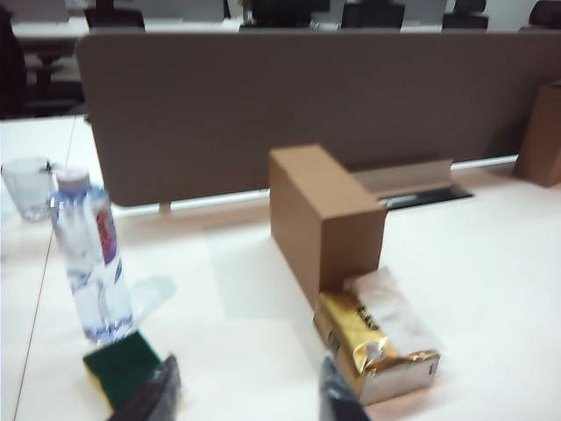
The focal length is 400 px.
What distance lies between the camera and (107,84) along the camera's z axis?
2.169 feet

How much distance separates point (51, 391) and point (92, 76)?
46.8 cm

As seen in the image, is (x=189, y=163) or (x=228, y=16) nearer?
(x=189, y=163)

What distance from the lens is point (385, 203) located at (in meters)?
0.894

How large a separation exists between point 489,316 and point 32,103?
2.437 m

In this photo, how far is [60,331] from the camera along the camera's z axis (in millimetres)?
536

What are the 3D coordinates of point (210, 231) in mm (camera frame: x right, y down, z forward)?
(-149, 38, 766)

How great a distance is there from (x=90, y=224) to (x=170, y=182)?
358mm

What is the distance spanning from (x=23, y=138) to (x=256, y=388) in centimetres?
107.3

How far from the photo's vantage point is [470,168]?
1091 mm

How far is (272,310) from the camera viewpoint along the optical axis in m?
0.584

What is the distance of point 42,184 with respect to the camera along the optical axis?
75.4cm

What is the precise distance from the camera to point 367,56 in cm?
80.6

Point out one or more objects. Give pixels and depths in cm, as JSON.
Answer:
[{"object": "bottle", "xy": [92, 254], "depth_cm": 45.7}]

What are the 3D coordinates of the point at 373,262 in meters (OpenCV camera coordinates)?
(0.119, 0.071, 0.551)

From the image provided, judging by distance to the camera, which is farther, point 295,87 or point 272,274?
point 295,87

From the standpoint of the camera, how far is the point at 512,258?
2.384 ft

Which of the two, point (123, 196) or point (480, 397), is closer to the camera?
point (480, 397)
